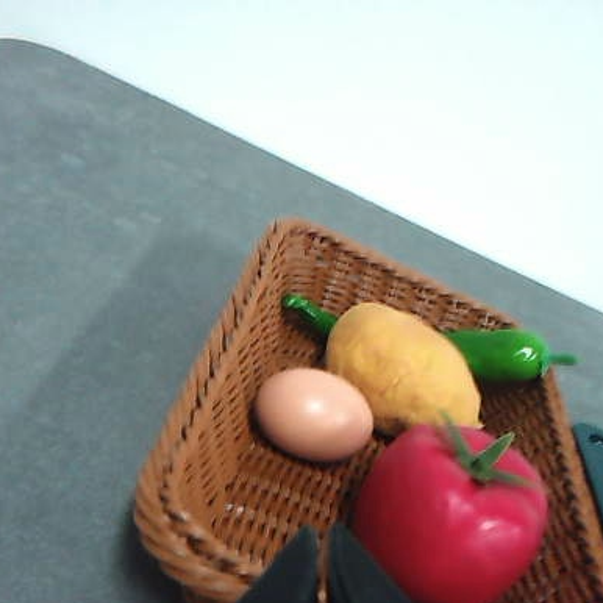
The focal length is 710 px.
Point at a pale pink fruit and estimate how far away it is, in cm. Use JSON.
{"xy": [311, 413], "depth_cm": 33.0}
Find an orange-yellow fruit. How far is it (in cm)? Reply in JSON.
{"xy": [403, 371], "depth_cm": 36.4}
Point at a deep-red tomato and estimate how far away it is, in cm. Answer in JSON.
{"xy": [452, 520], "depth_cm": 27.0}
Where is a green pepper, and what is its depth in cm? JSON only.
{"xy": [499, 353], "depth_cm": 42.1}
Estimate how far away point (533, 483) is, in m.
0.295
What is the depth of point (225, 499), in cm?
31.0
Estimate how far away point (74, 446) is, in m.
0.310
